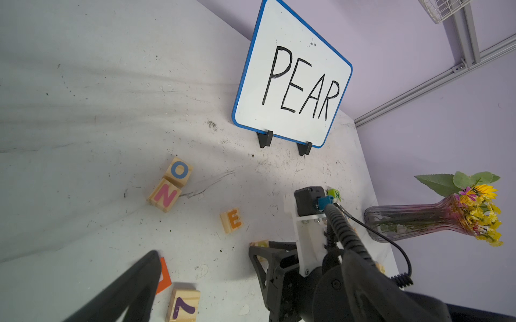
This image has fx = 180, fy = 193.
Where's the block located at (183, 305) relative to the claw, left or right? left
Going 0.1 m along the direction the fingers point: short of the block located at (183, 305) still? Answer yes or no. no
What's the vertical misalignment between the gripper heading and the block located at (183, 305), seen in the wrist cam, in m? down: 0.143 m
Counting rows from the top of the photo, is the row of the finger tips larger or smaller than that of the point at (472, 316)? smaller
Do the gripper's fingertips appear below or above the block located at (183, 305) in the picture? above
